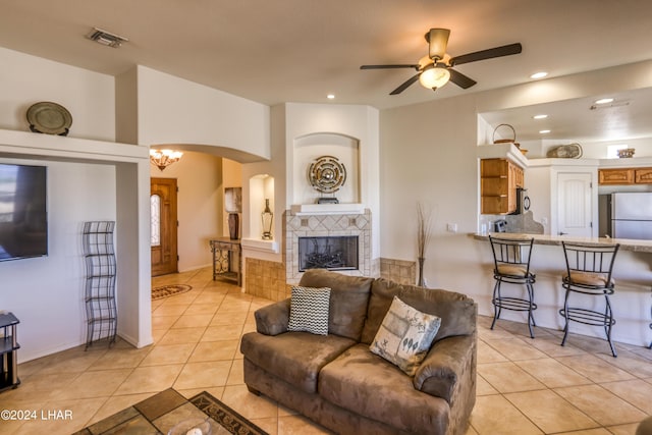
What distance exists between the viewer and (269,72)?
3699mm

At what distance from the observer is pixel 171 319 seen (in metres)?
4.29

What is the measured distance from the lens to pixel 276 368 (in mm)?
2309

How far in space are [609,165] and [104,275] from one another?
856cm

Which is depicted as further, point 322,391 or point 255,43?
point 255,43

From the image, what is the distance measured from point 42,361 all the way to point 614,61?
680 cm

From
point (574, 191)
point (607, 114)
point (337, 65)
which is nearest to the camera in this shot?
point (337, 65)

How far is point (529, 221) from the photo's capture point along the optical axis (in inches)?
220

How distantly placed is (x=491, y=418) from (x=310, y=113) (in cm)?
431

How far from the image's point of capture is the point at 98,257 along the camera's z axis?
11.8ft

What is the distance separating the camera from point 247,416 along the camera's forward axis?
2.32m

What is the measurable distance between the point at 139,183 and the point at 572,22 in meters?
4.40

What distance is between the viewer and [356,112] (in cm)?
498

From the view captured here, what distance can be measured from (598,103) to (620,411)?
354 centimetres

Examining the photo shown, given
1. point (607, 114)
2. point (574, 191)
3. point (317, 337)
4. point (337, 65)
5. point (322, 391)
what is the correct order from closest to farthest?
point (322, 391)
point (317, 337)
point (337, 65)
point (607, 114)
point (574, 191)

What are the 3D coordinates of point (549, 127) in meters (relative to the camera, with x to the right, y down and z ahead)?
(3.73, -1.50, 5.17)

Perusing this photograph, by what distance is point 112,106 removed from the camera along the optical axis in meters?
3.71

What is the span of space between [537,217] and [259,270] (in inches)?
214

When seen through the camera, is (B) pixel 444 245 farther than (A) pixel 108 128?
Yes

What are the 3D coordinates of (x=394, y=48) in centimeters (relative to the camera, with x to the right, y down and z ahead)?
(69, -169, 310)

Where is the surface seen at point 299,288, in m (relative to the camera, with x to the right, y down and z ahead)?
(-0.25, 0.66, 2.88)

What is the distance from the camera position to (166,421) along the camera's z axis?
171cm

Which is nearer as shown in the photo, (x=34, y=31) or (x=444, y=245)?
(x=34, y=31)
